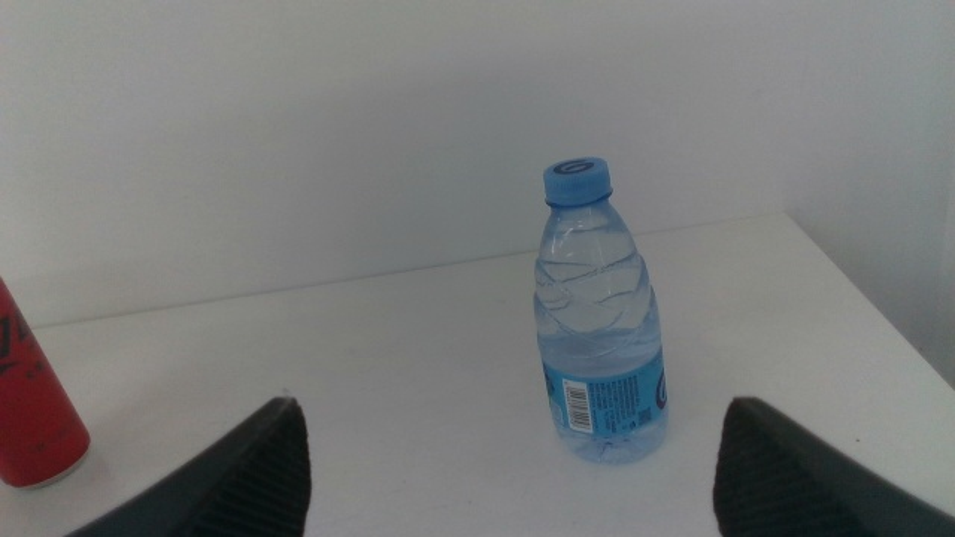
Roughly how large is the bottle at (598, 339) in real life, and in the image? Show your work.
Actual size: about 16.3 cm
Edges: (581, 158), (611, 462)
Apparent size = sqrt((611 - 581)^2 + (462 - 158)^2) = 305 px
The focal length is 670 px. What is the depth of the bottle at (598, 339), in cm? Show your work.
Depth = focal length * actual size / apparent size = 670 * 16.3 / 305 = 35.8 cm
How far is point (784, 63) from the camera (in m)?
0.555
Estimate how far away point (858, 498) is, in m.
0.082
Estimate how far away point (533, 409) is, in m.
0.428
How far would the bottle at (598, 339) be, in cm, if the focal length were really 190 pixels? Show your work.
Depth = focal length * actual size / apparent size = 190 * 16.3 / 305 = 10.2 cm
